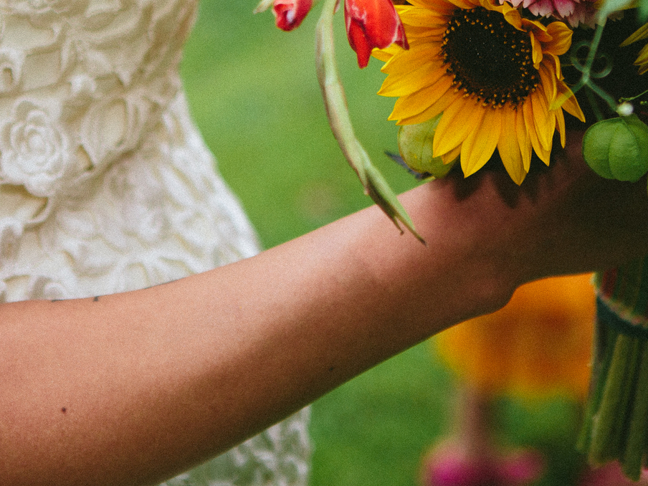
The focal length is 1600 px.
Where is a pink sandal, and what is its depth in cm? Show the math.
Location: (477, 474)
Endpoints: (416, 479), (545, 469)
Apparent span = sqrt((545 - 416)**2 + (479 - 469)**2) = 129 px
True span ~ 11.9 cm
Depth = focal length * true span / apparent span = 1600 * 11.9 / 129 = 147.6 cm
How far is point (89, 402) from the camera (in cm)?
59.9
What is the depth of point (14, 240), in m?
0.71
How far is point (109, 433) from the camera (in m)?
0.60
